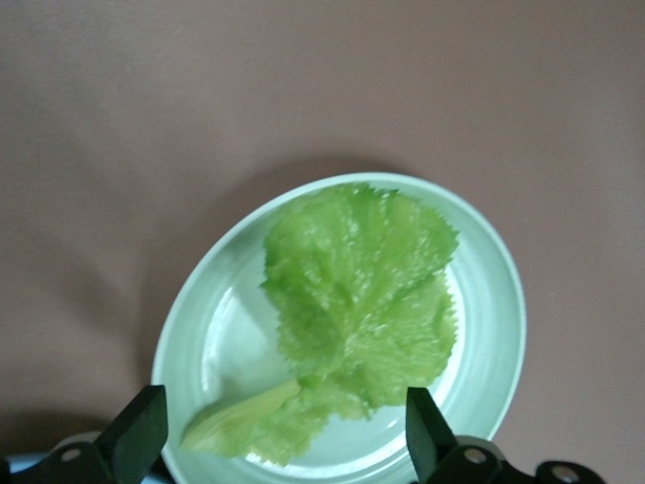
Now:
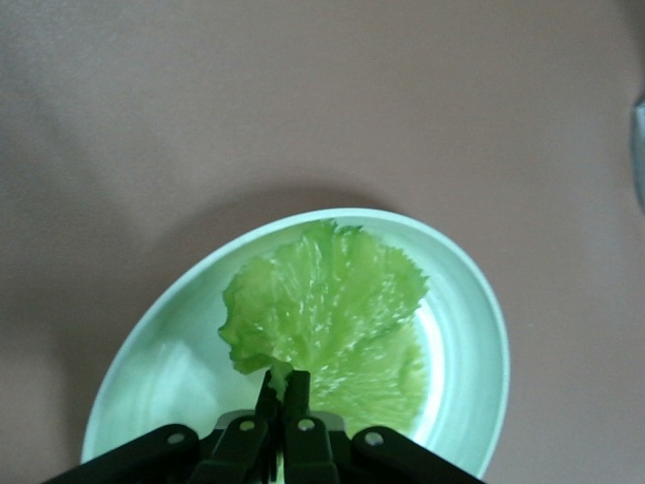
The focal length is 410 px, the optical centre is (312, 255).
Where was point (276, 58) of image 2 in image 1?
[313, 42]
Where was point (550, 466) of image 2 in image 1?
[572, 431]
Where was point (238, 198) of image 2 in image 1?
[280, 165]
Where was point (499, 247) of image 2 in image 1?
[520, 215]
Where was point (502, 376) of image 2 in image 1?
[519, 334]
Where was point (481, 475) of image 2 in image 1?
[497, 425]
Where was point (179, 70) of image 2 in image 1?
[231, 54]
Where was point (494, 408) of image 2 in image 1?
[511, 363]
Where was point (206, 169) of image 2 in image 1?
[252, 139]
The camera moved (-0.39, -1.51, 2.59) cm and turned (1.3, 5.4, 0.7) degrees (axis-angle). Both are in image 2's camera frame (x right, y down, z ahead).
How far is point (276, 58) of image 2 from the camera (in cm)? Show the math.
Same point in image 1: (313, 42)
Lens distortion: small
Corrected for the turn = (313, 42) rotated by (-1.3, -5.4, -0.7) degrees = (272, 53)
Disparity in y = 53 - 58 = -5 px, too small to triangulate
Depth: about 16.4 cm
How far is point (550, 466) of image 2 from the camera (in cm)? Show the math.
Same point in image 1: (572, 431)
Lens distortion: small
Corrected for the turn = (572, 431) rotated by (-1.3, -5.4, -0.7) degrees = (525, 430)
Disparity in y = 430 - 466 = -36 px
Pixels from centre = 430 - 255 = 175 px
Depth = (focal length * move down - pixels from centre * move ahead) / disparity = (410 * (-1.51) - 175 * 2.59) / (-36) = (-619.1 - 453.25) / (-36) = -1072.35 / (-36) = 29.8 cm
